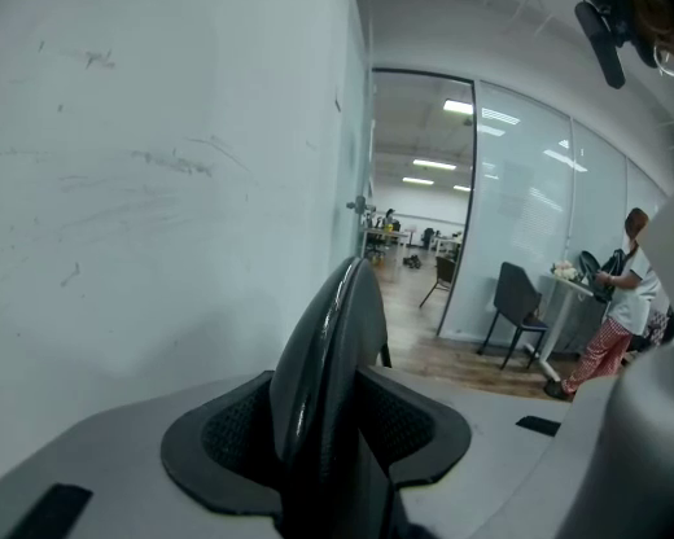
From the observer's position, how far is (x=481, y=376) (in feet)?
4.031

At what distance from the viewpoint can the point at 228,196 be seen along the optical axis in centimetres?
23.6

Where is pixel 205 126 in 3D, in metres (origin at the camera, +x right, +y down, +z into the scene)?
(-0.147, -0.171, 0.168)

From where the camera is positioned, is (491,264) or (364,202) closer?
(364,202)

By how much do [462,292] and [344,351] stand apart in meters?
1.919

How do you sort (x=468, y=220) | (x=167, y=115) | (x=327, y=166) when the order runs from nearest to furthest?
1. (x=167, y=115)
2. (x=327, y=166)
3. (x=468, y=220)

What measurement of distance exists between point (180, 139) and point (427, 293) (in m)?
3.249

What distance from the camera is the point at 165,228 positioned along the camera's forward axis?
0.151 m

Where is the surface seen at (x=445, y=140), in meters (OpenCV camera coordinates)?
(2.644, -3.054, 3.991)

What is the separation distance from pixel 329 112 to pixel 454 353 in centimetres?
188.3

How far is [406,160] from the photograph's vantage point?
469.4cm

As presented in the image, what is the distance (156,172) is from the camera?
0.420ft

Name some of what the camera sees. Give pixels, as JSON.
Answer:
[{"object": "person", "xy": [625, 309]}]

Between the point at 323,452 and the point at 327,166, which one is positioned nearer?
the point at 323,452

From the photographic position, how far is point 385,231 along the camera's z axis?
4.532 meters

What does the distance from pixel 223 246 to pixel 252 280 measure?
0.099 m

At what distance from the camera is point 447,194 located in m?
4.705

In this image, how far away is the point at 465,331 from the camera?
1697 millimetres
